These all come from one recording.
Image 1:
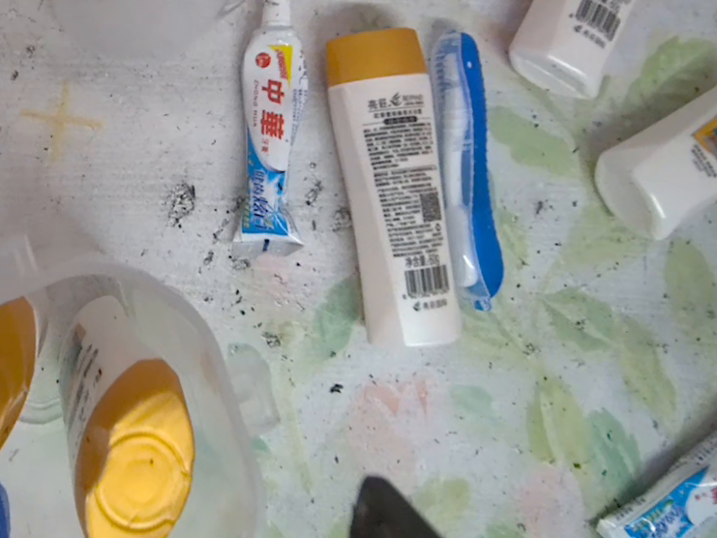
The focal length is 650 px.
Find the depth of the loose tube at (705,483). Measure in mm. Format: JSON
{"answer_mm": 357}

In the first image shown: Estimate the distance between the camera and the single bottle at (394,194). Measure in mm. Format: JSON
{"answer_mm": 273}

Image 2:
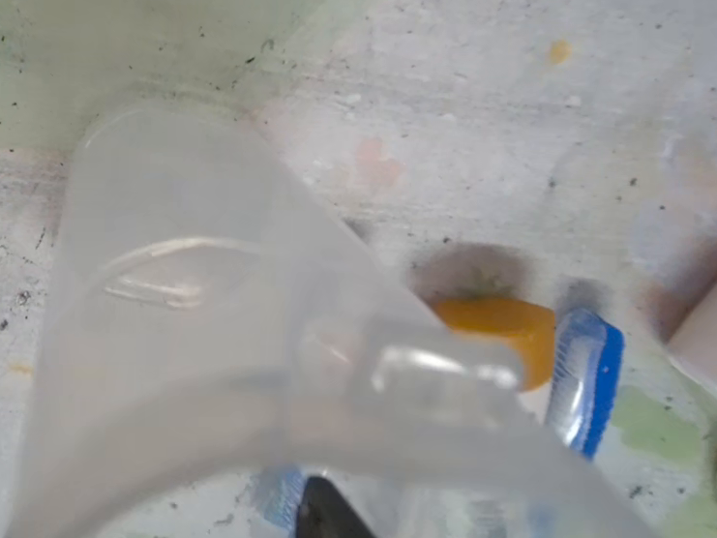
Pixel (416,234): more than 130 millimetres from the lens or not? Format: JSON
{"answer": true}

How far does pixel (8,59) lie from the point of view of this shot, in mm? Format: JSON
{"answer_mm": 156}

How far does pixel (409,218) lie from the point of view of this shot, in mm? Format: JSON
{"answer_mm": 222}

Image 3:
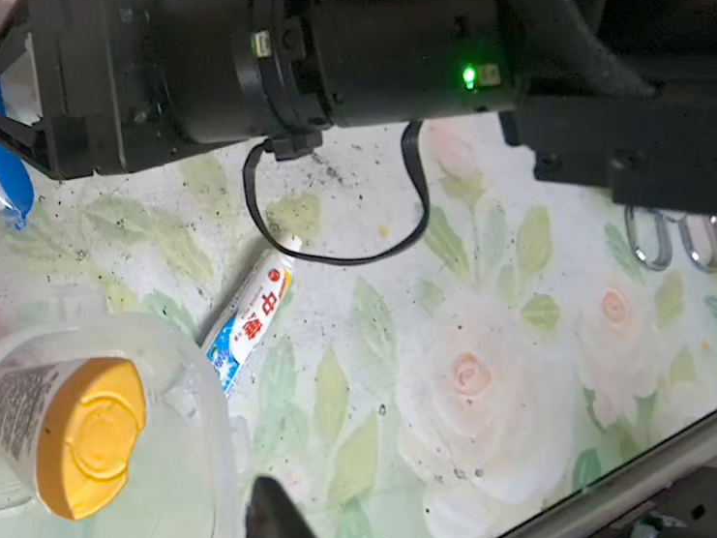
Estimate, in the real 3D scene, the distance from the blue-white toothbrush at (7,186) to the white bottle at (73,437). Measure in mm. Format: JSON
{"answer_mm": 137}

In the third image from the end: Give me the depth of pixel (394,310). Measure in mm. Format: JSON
{"answer_mm": 278}

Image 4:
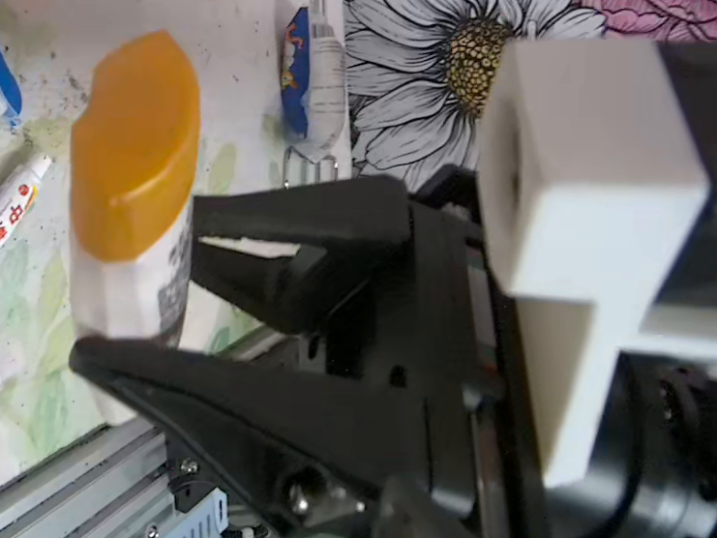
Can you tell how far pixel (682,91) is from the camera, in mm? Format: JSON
{"answer_mm": 121}

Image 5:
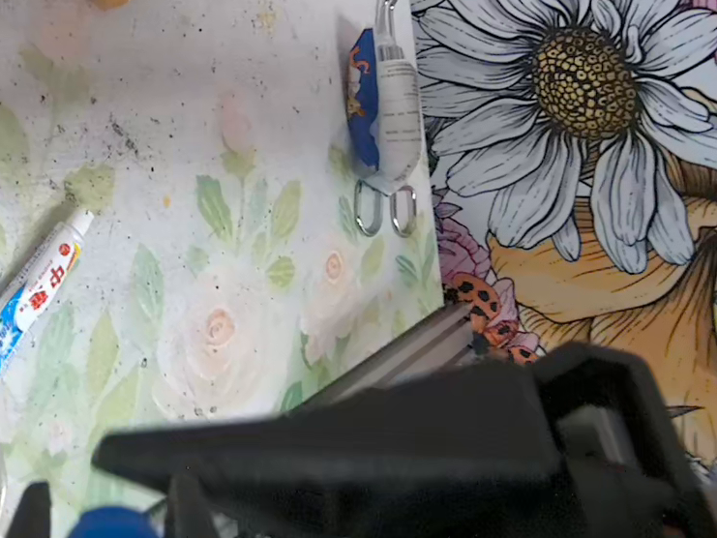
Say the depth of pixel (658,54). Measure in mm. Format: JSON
{"answer_mm": 687}

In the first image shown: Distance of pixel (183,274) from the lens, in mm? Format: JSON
{"answer_mm": 264}

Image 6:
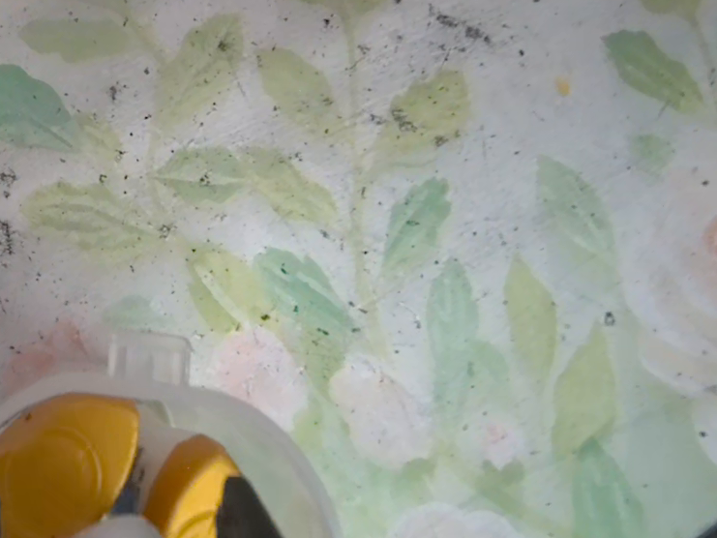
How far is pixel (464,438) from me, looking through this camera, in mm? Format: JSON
{"answer_mm": 300}

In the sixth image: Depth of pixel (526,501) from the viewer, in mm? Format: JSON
{"answer_mm": 309}

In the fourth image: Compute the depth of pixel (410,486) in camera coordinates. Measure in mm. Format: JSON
{"answer_mm": 104}

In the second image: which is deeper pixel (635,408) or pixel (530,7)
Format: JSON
{"answer": "pixel (635,408)"}

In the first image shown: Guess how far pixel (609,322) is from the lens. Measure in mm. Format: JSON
{"answer_mm": 352}

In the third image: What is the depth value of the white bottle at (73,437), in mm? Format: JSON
{"answer_mm": 169}

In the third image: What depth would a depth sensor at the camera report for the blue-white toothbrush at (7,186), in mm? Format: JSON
{"answer_mm": 256}

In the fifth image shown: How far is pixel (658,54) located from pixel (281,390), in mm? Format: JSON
{"answer_mm": 443}

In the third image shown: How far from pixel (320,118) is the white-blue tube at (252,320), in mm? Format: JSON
{"answer_mm": 150}

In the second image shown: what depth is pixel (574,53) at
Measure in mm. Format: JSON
{"answer_mm": 217}

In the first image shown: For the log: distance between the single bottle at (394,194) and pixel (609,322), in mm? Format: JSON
{"answer_mm": 127}

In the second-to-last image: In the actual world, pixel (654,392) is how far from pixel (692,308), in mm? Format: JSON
{"answer_mm": 621}

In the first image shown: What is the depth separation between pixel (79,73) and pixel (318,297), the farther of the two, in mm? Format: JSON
{"answer_mm": 53}

